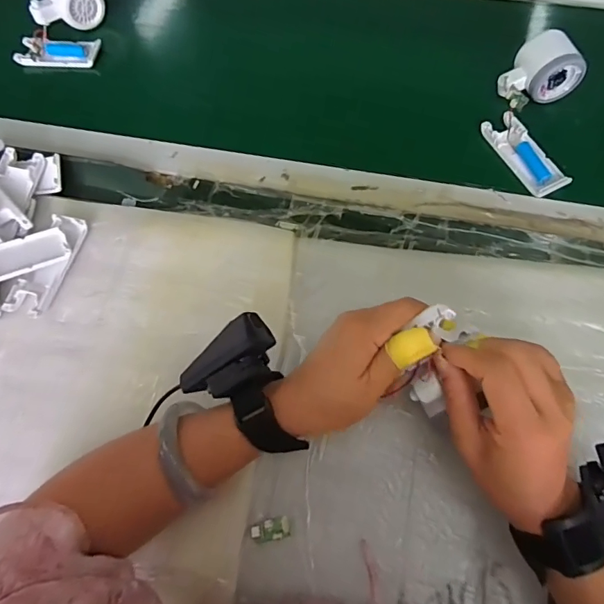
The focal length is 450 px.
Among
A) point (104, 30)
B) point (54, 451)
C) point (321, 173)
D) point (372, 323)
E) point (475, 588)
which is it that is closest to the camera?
point (372, 323)

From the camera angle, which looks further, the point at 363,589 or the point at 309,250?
the point at 309,250

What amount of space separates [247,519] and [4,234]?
0.37m

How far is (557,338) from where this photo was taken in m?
0.40

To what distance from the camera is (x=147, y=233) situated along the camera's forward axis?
0.46m

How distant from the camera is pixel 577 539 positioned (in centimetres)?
27.3

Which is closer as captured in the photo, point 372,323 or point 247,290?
point 372,323

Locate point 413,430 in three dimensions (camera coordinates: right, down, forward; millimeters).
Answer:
(95, 106, 384)

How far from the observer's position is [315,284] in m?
0.43

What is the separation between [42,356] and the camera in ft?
1.45

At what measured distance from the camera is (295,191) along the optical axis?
1.550 ft

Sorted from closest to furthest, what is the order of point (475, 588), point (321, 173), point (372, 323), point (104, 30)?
point (372, 323) → point (475, 588) → point (321, 173) → point (104, 30)

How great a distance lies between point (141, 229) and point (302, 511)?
0.997 ft

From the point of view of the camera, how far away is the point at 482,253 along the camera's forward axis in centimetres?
42.4

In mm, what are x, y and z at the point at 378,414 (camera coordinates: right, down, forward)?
(67, 95, 393)

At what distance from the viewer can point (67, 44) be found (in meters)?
0.58

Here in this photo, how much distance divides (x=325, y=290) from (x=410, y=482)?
0.18m

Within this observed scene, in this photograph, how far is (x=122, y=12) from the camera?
1.991ft

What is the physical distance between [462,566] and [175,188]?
1.421 ft

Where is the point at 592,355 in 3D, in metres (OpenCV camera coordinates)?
(0.257, 0.046, 0.384)

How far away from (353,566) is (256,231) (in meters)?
0.30

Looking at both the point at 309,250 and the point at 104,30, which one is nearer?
the point at 309,250

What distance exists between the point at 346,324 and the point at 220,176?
10.50 inches
